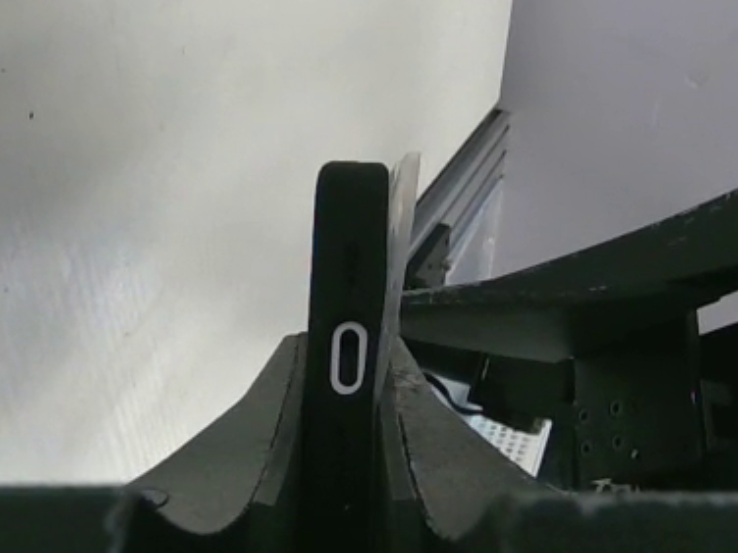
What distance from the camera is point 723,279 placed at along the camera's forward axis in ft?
0.613

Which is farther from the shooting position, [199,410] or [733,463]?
[199,410]

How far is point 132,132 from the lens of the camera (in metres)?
0.246

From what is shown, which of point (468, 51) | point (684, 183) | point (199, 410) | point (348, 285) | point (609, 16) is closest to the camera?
point (348, 285)

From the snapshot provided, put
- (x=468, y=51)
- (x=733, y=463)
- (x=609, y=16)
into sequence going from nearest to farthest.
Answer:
(x=733, y=463)
(x=468, y=51)
(x=609, y=16)

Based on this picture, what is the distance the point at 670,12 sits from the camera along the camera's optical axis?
677 millimetres

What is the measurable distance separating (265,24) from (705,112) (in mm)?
540

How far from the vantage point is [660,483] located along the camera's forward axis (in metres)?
0.212

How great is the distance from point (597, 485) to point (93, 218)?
176 mm

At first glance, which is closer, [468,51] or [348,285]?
[348,285]

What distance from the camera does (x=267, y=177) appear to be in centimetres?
34.2

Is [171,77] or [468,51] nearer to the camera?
[171,77]

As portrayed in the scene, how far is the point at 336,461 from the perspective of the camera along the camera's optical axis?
0.114m

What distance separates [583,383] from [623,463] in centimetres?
3.1

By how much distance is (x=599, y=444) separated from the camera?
235mm

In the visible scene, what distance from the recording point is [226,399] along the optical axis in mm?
365

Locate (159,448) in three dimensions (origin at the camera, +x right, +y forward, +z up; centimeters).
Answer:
(-8.7, 31.8, -7.1)

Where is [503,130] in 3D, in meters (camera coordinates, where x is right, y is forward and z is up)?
(0.134, 0.772, 0.147)

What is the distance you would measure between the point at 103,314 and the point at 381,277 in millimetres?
167

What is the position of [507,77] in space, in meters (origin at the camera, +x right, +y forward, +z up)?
(0.138, 0.769, 0.199)

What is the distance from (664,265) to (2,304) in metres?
0.179

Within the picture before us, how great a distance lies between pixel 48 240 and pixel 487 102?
0.538 m

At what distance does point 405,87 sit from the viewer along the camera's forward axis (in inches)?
18.87
